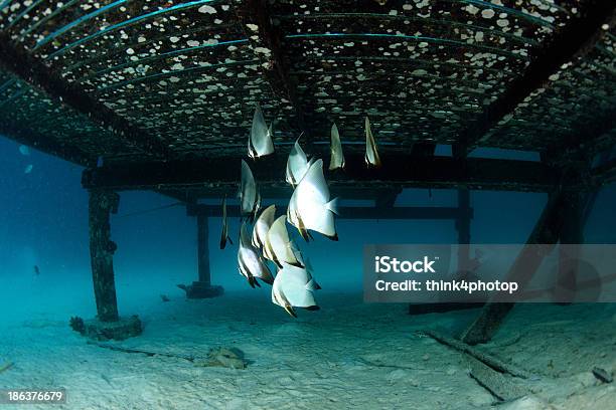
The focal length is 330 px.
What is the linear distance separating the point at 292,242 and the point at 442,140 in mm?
4583

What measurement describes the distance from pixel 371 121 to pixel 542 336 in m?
4.27

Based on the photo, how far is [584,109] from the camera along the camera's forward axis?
4.80 meters

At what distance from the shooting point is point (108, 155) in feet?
24.8

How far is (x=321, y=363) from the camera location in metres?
5.64

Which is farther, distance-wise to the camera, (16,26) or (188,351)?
(188,351)

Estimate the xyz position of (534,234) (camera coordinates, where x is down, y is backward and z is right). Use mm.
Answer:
(485, -5438, 3710)

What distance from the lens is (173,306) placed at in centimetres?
1162

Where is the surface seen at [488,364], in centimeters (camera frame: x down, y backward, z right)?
(226, -470, 255)

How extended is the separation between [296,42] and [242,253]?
217cm

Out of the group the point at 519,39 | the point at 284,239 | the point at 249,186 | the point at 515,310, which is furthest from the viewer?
the point at 515,310

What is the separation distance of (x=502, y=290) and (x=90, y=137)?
7817 millimetres

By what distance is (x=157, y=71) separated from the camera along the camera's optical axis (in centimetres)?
391

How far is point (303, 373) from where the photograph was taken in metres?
5.23

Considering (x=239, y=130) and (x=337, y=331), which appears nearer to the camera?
(x=239, y=130)

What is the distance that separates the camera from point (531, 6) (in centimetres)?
283

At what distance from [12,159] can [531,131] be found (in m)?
106

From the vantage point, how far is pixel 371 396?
439cm

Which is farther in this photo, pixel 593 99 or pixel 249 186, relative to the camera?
pixel 593 99

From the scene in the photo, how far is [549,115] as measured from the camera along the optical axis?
5.00m

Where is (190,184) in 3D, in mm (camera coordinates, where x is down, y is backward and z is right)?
(-399, -6434, -2268)

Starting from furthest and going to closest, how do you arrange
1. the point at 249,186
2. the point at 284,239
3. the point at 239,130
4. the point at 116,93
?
the point at 239,130 → the point at 116,93 → the point at 249,186 → the point at 284,239

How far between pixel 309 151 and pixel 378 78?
2.37 meters
